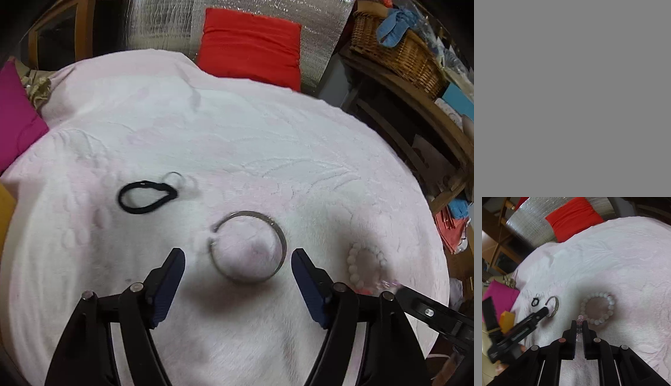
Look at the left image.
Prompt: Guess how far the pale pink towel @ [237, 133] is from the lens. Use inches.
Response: 9.3 inches

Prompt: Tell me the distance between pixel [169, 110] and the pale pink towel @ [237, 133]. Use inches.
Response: 4.8 inches

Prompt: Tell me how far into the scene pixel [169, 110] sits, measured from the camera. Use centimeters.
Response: 25.2 centimeters

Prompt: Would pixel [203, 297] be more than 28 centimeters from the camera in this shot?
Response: No

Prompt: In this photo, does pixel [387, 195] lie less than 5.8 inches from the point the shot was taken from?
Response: No

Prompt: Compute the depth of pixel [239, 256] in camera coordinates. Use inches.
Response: 5.5 inches

